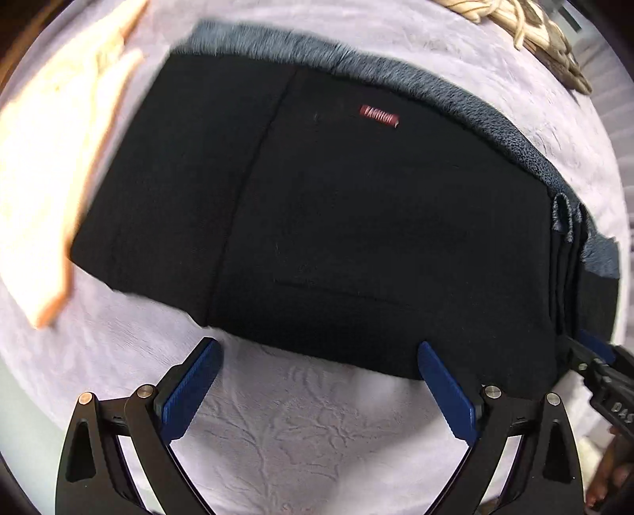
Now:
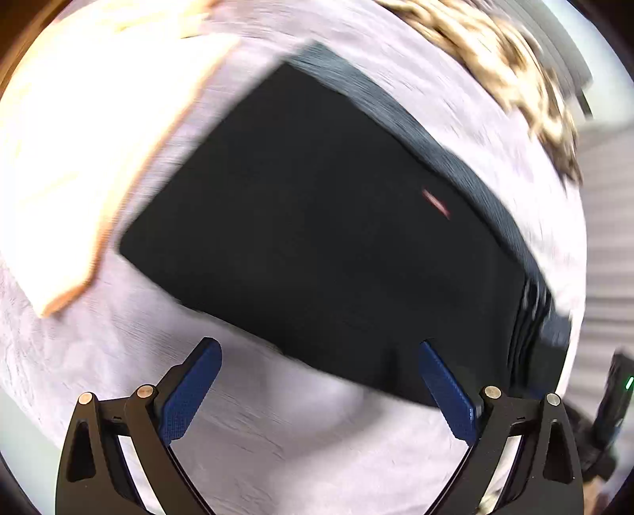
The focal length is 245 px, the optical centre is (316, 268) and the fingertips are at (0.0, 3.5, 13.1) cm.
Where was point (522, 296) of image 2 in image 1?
[551, 218]
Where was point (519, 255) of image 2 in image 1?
[530, 163]
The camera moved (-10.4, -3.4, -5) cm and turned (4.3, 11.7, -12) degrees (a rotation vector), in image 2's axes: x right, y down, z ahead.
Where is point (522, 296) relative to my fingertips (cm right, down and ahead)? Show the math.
In image 1: (551, 218)
Lens distortion: too large to triangulate
Depth ≈ 21.3 cm
Right of the camera ≈ 24.5 cm
Down from the camera ≈ 3.4 cm
Offset = (right, down, depth) - fingertips = (24.5, 3.4, 21.3) - (0.0, 3.5, 13.1) = (24.5, -0.1, 8.2) cm
Is that point where the fingertips would close? no
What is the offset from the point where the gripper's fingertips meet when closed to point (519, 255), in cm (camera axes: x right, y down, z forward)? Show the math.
In image 1: (530, 163)
Lens distortion: too large to triangulate
Depth ≈ 21.8 cm
Right of the camera ≈ 24.3 cm
Down from the camera ≈ -1.6 cm
Offset = (right, down, depth) - fingertips = (24.3, -1.6, 21.8) - (0.0, 3.5, 13.1) = (24.3, -5.1, 8.7) cm
Is that point where the fingertips would close? no
